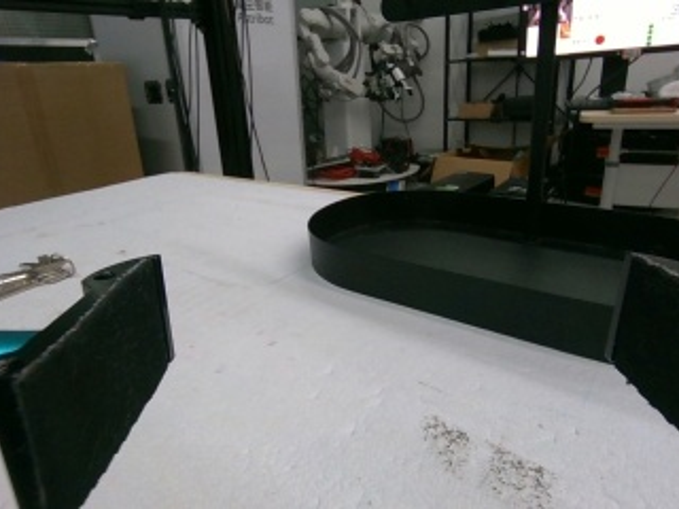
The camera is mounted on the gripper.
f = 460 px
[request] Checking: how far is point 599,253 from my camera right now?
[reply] The camera is separated from point 599,253 by 33.4 cm.
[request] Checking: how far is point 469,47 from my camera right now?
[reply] The camera is separated from point 469,47 by 306.2 cm.
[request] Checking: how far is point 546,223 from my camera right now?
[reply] The camera is separated from point 546,223 by 36.0 cm.
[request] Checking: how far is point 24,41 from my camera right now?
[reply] The camera is separated from point 24,41 by 181.0 cm.
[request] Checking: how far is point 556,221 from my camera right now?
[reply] The camera is separated from point 556,221 by 35.5 cm.
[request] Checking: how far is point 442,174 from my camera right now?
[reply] The camera is separated from point 442,174 by 277.7 cm.
